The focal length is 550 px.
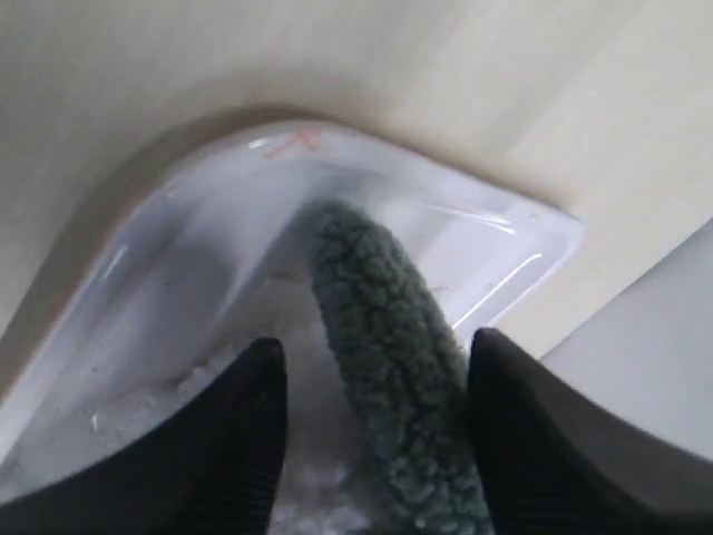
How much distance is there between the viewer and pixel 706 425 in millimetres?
399

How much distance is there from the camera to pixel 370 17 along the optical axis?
0.315ft

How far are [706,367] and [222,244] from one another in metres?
0.408

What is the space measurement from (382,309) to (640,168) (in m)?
0.175

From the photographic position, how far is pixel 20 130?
0.255ft

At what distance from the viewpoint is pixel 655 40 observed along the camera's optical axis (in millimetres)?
160

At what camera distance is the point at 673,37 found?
0.164 meters

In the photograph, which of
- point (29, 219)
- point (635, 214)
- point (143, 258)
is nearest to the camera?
point (29, 219)

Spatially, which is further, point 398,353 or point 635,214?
point 635,214

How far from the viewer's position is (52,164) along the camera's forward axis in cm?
8.5

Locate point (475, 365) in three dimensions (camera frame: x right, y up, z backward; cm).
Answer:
(2.2, -2.2, -10.1)

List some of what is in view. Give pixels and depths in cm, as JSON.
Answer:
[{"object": "tray", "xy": [501, 245], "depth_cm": 21.8}]

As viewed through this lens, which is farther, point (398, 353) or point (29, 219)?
point (398, 353)

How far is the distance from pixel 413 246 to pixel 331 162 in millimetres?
64

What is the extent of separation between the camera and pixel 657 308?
425mm

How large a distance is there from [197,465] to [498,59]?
104 mm

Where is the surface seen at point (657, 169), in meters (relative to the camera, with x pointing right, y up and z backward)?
(0.140, 0.035, -0.256)

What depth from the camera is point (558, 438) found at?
0.238ft
